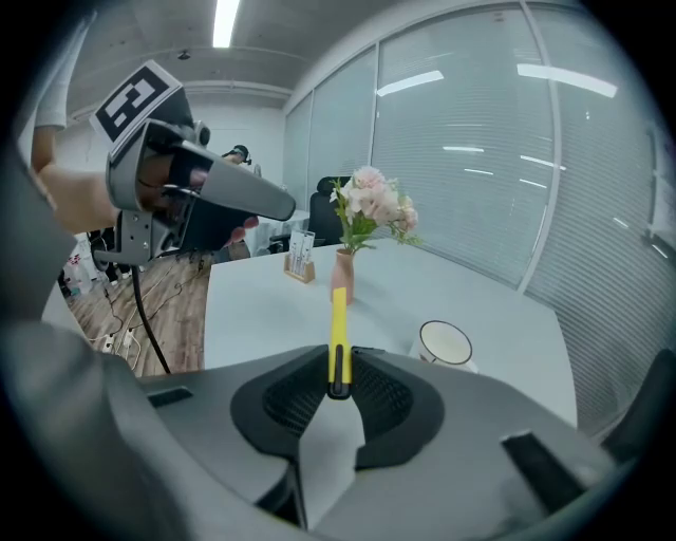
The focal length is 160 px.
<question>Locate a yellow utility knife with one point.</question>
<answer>(339, 343)</answer>
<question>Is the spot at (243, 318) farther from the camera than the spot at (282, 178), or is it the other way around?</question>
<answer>the spot at (282, 178)</answer>
